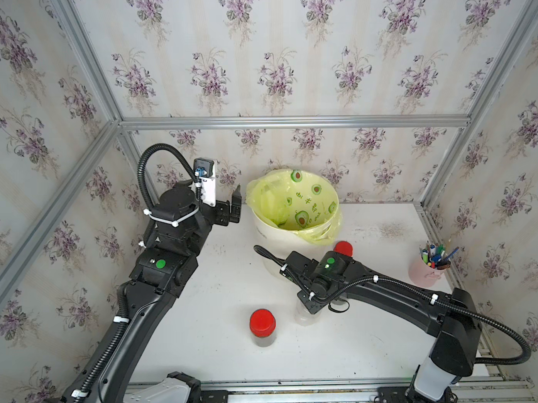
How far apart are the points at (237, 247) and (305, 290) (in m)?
0.544
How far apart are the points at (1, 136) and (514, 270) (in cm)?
133.2
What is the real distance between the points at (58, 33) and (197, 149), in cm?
47.0
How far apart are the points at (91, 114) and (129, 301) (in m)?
0.713
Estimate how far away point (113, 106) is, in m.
0.899
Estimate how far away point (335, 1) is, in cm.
75.6
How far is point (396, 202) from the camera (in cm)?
127.5
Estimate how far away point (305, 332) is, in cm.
87.6
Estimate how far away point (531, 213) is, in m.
0.783
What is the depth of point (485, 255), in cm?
94.2
